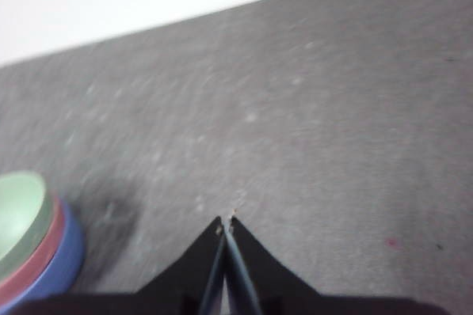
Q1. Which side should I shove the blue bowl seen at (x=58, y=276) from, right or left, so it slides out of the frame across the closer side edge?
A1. Right

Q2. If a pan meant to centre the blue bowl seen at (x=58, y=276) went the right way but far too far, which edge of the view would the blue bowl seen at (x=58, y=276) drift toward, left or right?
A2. Right

